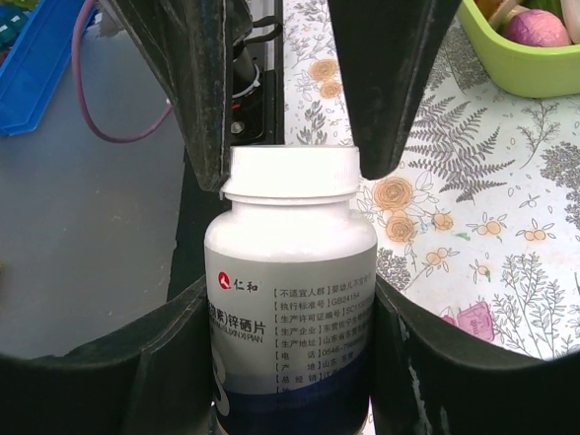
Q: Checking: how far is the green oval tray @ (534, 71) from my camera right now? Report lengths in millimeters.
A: 351 mm
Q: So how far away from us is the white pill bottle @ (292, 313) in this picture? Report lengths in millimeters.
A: 95 mm
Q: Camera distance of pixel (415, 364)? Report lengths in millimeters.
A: 78 mm
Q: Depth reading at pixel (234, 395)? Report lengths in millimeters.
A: 106 mm
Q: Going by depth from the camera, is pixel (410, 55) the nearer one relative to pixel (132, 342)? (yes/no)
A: no
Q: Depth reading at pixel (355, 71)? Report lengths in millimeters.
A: 128 mm
